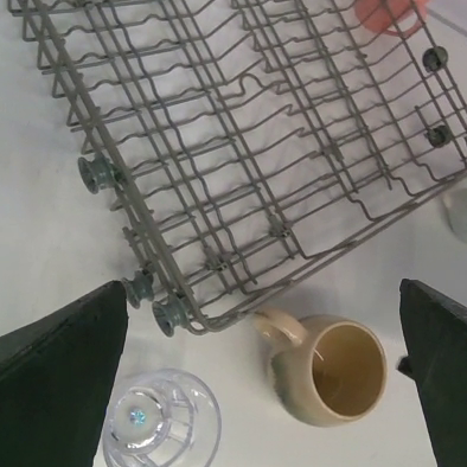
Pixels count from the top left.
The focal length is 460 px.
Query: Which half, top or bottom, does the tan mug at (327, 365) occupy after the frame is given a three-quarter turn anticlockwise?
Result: bottom
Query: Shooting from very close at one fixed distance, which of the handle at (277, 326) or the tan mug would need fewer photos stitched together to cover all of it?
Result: the handle
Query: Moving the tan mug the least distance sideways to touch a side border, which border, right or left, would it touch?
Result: right
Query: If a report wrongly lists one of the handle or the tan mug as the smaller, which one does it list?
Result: the tan mug
